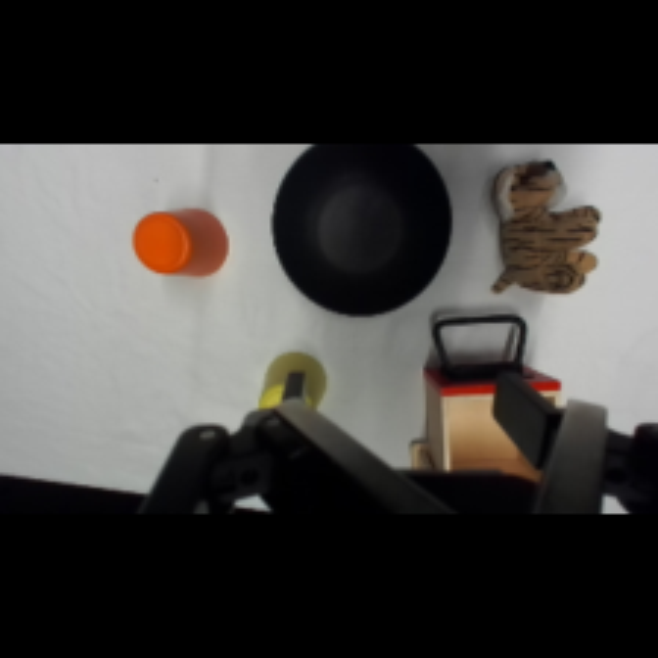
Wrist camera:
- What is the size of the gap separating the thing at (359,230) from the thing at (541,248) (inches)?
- 2.3 inches
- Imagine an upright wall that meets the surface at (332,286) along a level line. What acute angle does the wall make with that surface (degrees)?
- 31°
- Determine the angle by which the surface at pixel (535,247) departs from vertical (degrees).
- 53°
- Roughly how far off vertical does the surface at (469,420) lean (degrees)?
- 87°
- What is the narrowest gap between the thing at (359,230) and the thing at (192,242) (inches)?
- 2.7 inches
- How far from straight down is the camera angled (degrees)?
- 13°
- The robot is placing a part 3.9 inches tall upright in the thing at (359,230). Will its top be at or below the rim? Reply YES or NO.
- NO
